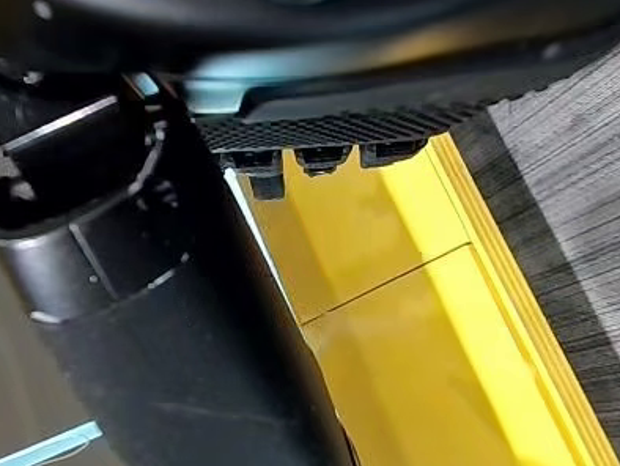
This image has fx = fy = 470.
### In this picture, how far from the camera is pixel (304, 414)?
2.8 in, roughly.

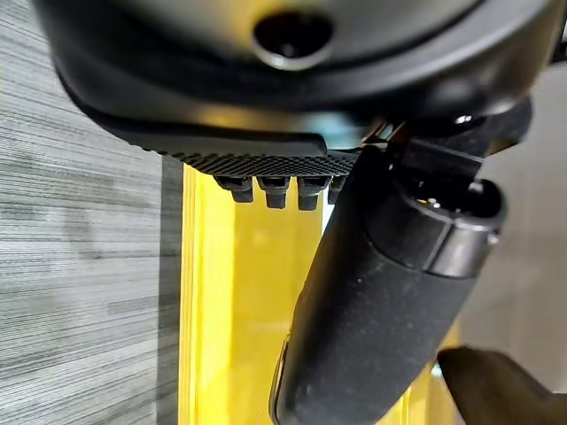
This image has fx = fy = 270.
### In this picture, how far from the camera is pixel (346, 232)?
2.8 in, roughly.

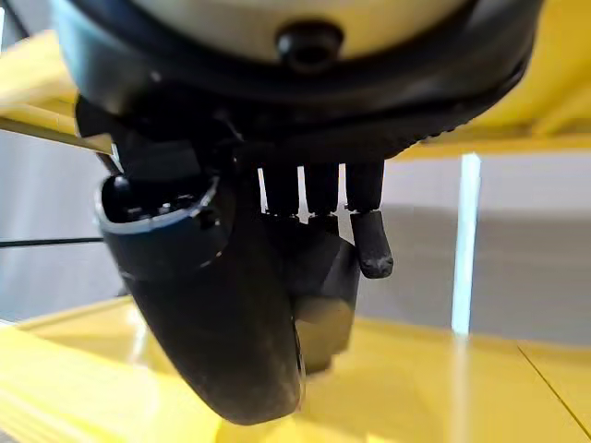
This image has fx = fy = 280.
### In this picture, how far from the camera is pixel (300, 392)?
3.8 in, roughly.

